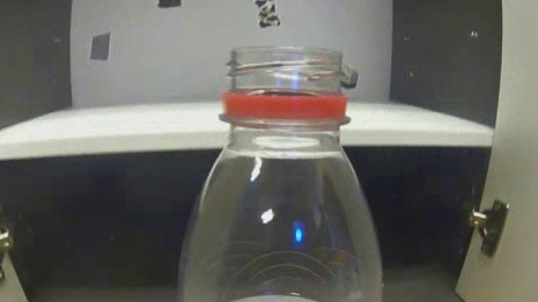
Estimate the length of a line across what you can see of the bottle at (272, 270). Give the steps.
True size: about 5.3 cm
Edge pixels: (181, 270), (380, 270)
Size in the image = 380 - 181 = 199 px
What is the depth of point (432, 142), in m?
0.287
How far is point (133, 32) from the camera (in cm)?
44.9
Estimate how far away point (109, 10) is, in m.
0.429
